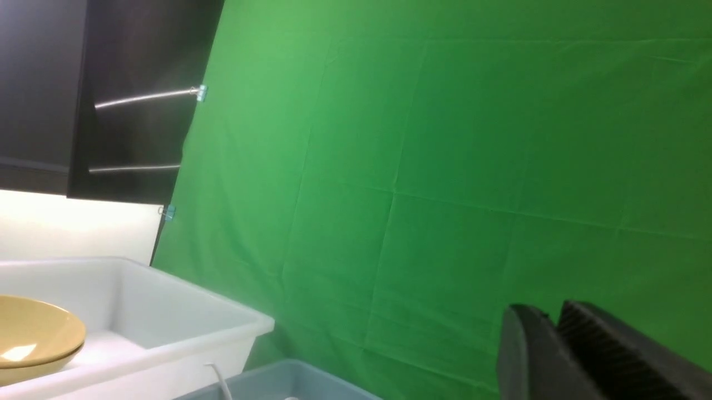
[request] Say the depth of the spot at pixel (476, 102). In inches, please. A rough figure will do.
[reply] roughly 29 in
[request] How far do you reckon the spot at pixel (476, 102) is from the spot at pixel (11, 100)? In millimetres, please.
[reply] roughly 835 mm
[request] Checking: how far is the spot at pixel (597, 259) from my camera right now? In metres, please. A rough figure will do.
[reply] roughly 0.65 m
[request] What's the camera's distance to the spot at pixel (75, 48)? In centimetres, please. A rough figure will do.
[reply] roughly 100 cm
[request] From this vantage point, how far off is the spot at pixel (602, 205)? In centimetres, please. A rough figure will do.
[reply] roughly 65 cm
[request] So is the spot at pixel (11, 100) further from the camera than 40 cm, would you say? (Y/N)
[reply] Y
